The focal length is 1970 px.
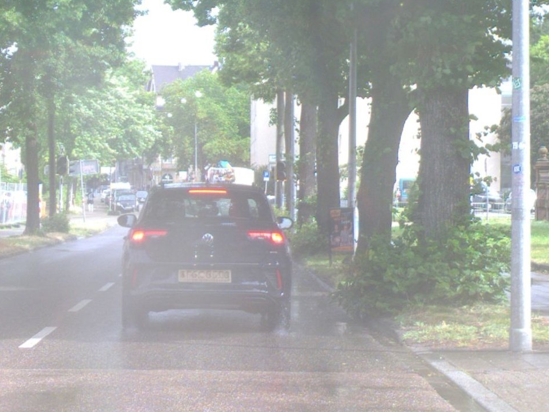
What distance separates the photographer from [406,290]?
21935 mm

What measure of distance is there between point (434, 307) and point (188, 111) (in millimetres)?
3675

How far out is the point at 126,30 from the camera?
6491 cm

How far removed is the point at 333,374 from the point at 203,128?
2.74 meters

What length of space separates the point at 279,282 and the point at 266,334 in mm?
537

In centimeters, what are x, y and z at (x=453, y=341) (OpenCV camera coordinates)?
(166, 125, 1834)

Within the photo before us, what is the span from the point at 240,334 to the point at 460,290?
2.95m

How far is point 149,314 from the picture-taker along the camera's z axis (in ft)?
64.6

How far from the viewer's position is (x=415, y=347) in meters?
18.3

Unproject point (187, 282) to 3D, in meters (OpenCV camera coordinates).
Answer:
(-0.87, 0.76, 19.80)

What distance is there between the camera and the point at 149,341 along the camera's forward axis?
762 inches

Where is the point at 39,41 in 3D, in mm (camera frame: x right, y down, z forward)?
(-7359, -5115, 61567)

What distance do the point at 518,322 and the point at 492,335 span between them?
42.1 inches

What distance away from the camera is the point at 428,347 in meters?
18.1

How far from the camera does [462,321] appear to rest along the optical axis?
1997 cm

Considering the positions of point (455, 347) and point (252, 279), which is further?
point (252, 279)

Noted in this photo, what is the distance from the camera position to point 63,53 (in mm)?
62791

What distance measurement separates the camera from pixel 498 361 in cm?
1656

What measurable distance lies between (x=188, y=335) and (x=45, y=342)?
1.78 meters
